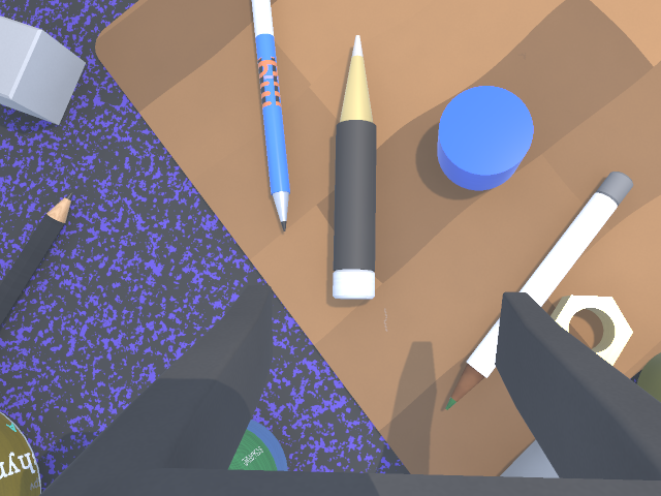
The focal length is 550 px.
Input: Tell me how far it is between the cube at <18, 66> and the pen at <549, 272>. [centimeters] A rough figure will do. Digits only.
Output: 24
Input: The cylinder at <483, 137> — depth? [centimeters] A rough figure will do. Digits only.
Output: 21
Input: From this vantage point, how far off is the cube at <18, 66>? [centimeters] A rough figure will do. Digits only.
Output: 24
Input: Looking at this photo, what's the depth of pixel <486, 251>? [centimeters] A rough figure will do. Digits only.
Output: 23
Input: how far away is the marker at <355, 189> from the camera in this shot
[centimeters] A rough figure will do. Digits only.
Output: 22
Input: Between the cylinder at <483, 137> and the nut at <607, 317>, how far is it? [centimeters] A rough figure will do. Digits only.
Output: 8
